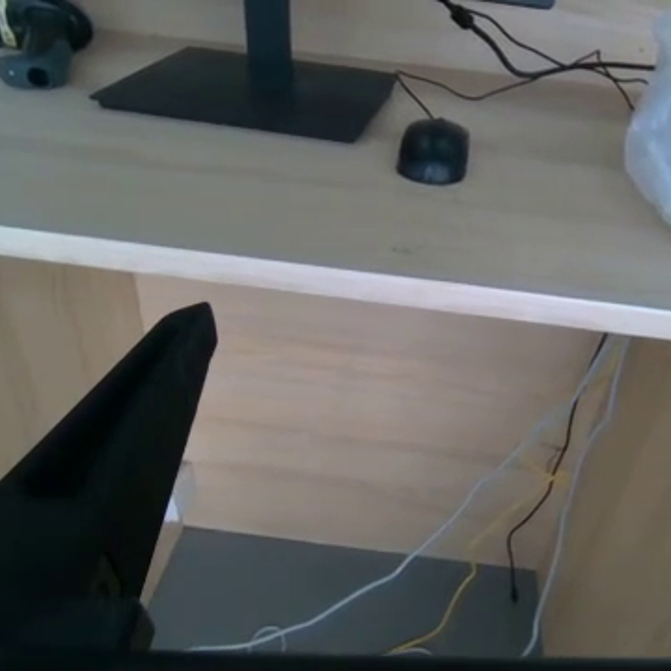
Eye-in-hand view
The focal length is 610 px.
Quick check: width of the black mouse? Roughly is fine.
roughly 0.05 meters

